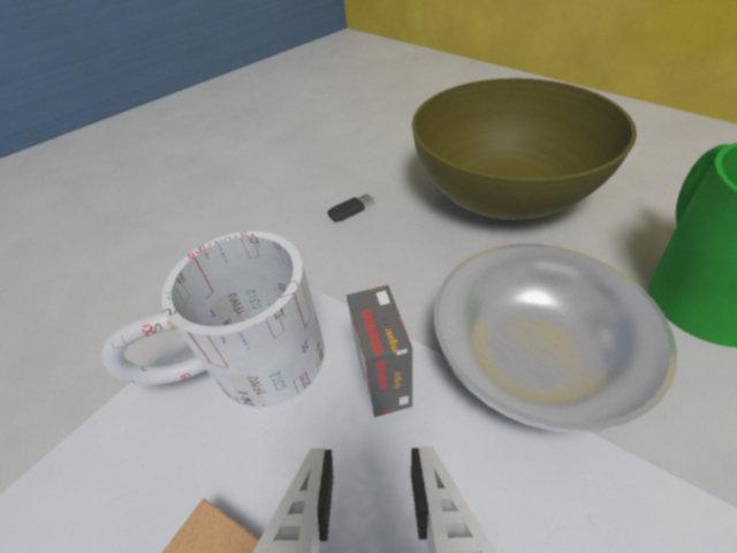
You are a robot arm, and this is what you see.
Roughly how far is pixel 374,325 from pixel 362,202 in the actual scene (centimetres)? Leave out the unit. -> 18.3
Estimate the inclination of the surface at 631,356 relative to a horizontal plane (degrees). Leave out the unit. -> 49
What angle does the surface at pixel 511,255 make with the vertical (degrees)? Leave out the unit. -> 16
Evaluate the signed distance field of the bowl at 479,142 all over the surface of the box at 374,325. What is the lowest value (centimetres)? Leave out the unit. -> 10.8
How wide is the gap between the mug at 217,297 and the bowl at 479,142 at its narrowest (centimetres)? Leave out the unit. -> 12.6
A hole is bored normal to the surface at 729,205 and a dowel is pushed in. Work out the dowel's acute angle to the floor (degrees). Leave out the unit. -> 0
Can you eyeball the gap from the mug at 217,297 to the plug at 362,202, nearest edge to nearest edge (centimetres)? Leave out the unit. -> 9.8
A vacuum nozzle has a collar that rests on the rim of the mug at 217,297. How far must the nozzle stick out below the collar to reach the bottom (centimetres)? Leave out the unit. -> 7.2
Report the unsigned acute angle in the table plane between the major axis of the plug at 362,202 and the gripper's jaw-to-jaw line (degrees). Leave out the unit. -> 33
